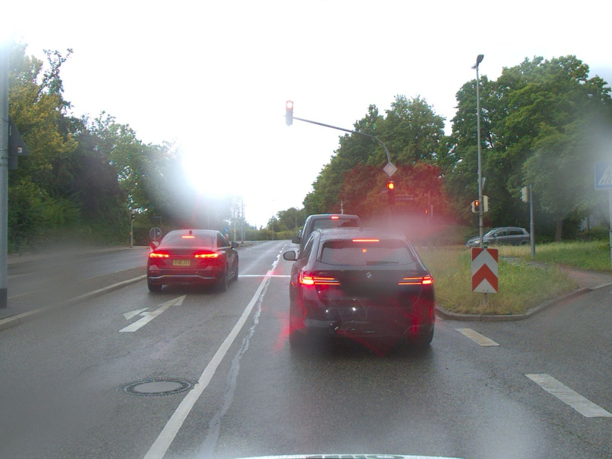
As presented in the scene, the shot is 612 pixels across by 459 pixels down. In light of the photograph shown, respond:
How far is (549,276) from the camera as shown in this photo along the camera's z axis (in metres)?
13.3

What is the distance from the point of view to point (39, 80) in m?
32.8

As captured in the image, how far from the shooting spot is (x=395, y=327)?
286 inches

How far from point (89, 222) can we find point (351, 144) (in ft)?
111

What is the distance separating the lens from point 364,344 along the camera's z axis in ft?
24.0

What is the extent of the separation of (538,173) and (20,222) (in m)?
26.9

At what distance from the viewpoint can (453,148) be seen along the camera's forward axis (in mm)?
56112

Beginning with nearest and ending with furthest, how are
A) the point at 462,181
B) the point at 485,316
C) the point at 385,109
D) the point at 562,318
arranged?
the point at 485,316, the point at 562,318, the point at 462,181, the point at 385,109

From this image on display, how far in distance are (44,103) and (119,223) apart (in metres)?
19.2

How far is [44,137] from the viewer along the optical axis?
1274 inches

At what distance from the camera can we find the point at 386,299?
7.28 m

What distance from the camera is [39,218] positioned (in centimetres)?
3436

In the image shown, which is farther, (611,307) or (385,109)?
(385,109)

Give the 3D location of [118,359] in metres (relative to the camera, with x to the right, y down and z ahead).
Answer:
(-2.21, 1.46, 7.33)

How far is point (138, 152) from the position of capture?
75854mm

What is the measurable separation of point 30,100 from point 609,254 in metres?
28.5

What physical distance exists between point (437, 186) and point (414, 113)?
24.4 ft

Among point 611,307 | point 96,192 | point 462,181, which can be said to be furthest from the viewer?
point 462,181

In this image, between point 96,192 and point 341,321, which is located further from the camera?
point 96,192

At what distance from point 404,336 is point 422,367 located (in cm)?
40

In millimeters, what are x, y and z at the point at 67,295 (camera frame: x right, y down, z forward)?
(-4871, 1276, 12740)

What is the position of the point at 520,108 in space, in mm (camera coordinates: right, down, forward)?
(16909, -9076, 48130)

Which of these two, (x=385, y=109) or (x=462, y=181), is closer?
(x=462, y=181)
